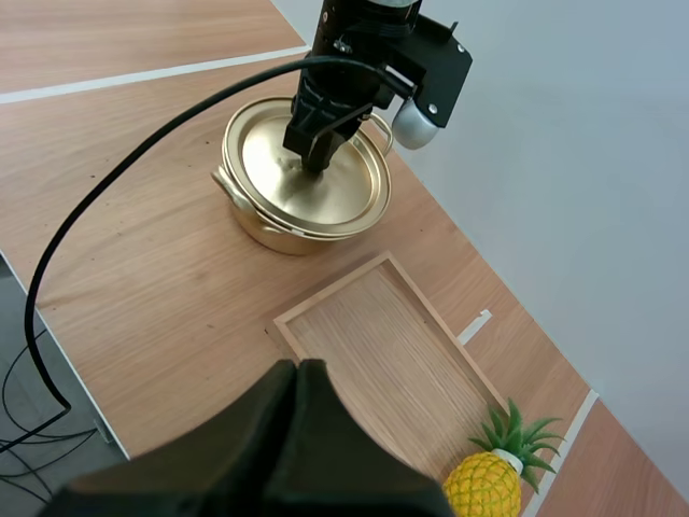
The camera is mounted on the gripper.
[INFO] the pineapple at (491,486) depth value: 13.0in
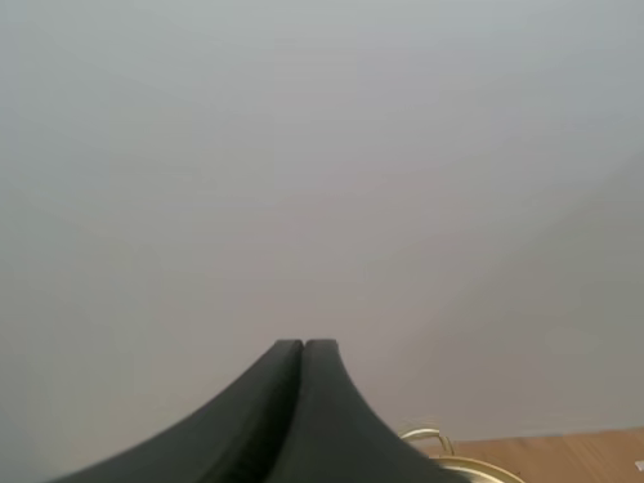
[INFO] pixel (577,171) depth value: 19.3in
